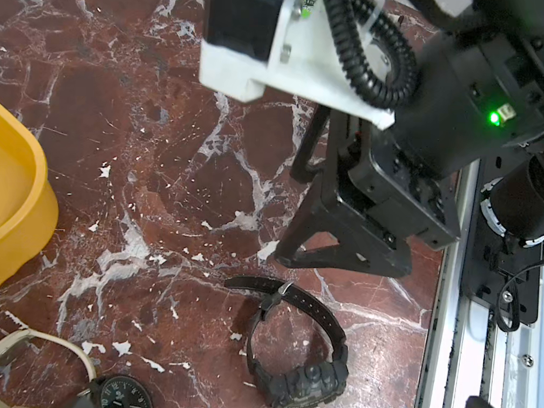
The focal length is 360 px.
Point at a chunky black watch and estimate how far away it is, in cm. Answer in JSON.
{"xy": [310, 386], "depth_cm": 22.9}
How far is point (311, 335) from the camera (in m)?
0.293
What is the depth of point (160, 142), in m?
0.343
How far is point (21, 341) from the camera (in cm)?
25.3
